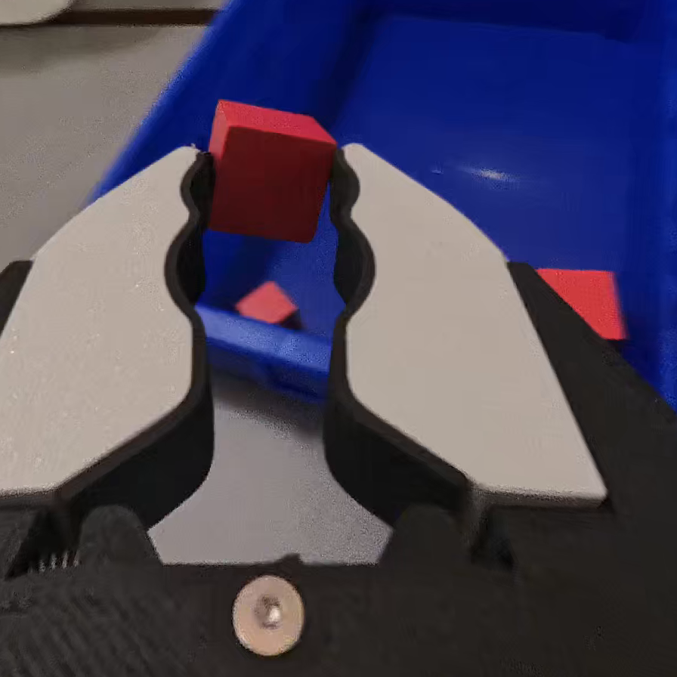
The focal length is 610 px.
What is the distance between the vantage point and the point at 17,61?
16.17 inches

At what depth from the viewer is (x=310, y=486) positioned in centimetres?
27.0

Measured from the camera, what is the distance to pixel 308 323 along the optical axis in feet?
0.981

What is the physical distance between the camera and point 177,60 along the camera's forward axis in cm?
39.5

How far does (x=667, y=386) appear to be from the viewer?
8.86 inches

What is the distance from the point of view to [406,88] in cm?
36.2

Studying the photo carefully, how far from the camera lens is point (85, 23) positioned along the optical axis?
426mm

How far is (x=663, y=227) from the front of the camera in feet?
0.840
